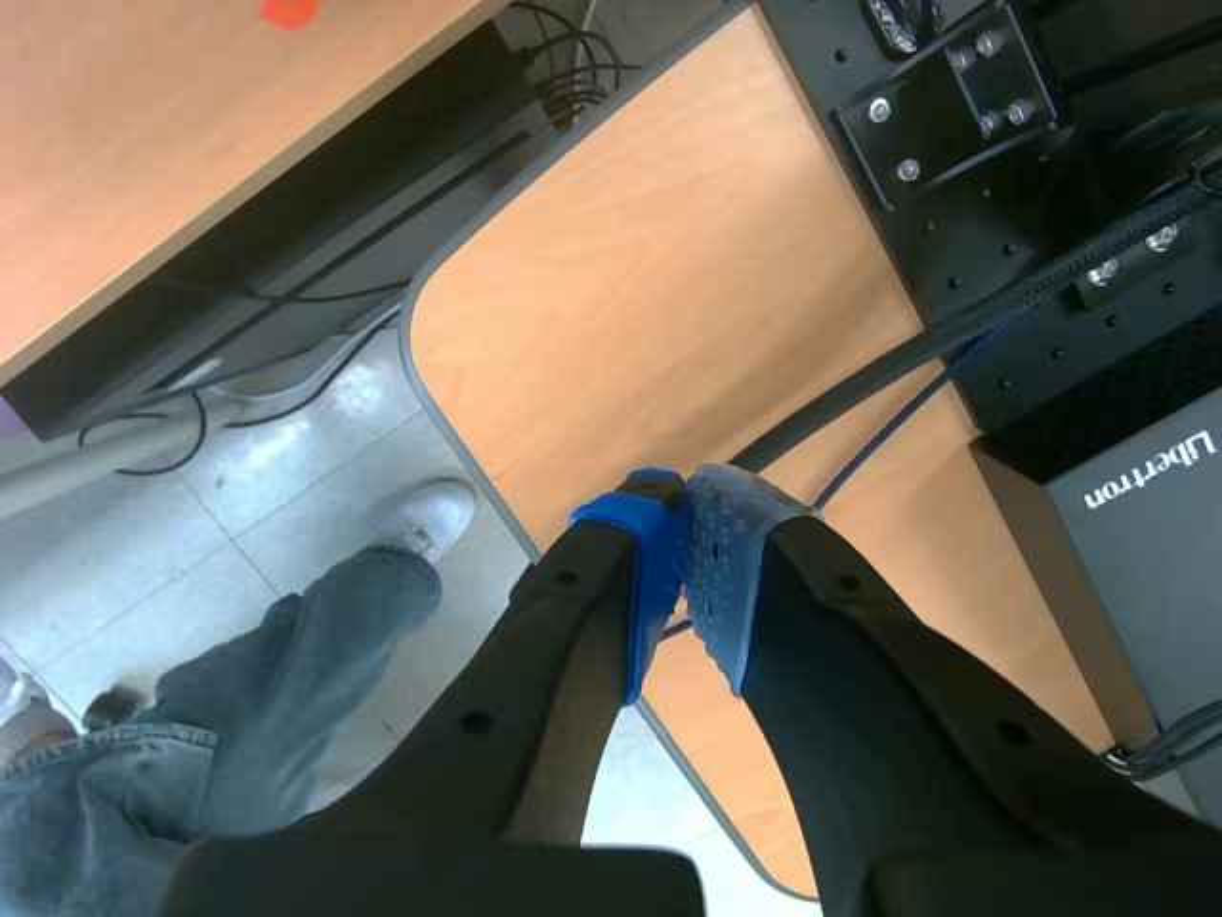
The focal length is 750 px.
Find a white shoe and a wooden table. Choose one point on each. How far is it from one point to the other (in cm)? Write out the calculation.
White shoe: at (436, 512), depth ≈ 115.2 cm
Wooden table: at (631, 287), depth ≈ 37.8 cm
Difference in the image plane ≈ 32.3 cm
Depth difference = 115.2 − 37.8 = 77.4 cm
Straight-line distance = √(difference in the image plane² + depth difference²) = √(32.3² + 77.4²) = 83.9 cm
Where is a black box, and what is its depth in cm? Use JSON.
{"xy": [1127, 518], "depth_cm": 33.2}
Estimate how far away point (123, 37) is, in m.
0.361
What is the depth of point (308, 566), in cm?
124.5
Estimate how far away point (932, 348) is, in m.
0.348
